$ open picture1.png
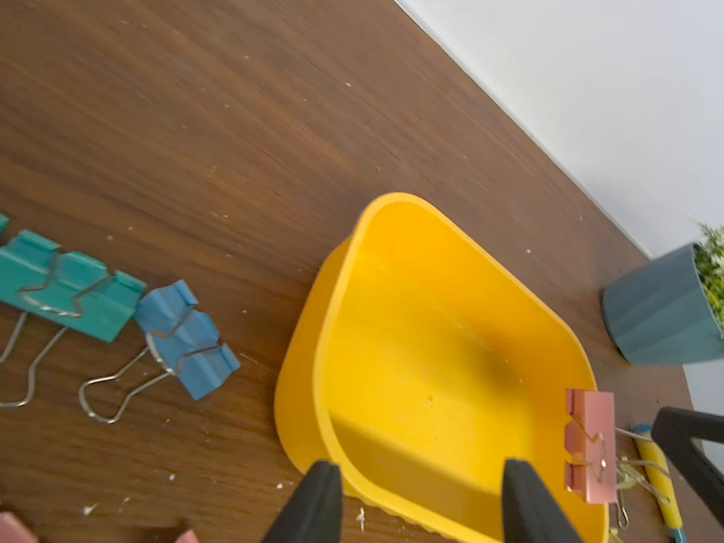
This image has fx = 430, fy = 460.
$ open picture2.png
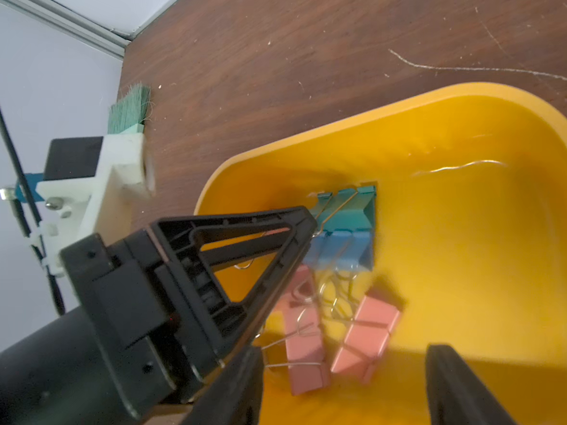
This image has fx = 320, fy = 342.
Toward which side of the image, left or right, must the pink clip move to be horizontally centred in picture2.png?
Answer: left
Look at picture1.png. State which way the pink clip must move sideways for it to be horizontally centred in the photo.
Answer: left
